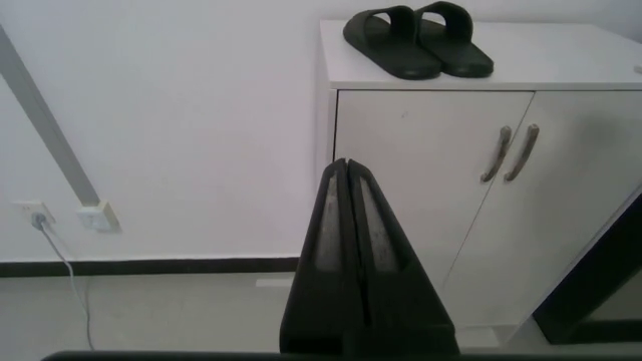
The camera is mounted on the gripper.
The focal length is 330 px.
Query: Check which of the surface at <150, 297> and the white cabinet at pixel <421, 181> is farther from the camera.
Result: surface at <150, 297>
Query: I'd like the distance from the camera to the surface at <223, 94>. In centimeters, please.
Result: 73.2
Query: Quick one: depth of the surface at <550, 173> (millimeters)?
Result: 545
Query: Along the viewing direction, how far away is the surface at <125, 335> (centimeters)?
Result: 96.4
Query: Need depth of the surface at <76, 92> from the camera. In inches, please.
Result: 27.8
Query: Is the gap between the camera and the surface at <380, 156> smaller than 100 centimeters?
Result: Yes.
